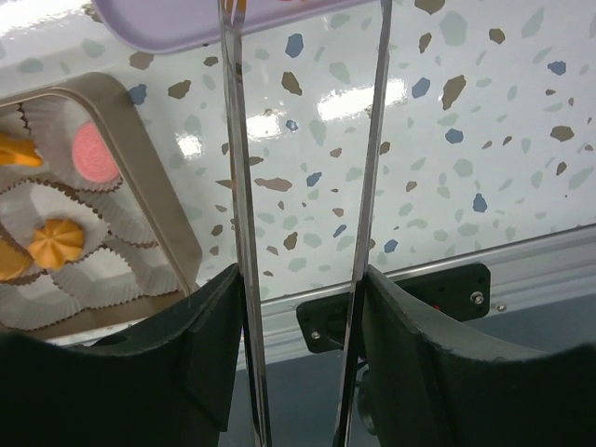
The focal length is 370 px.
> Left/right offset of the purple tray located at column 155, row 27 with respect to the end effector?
Left: 9.9 centimeters
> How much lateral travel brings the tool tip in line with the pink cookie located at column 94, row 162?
Left: 15.5 centimeters
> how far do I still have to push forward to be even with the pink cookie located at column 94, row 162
Around 12.8 centimeters
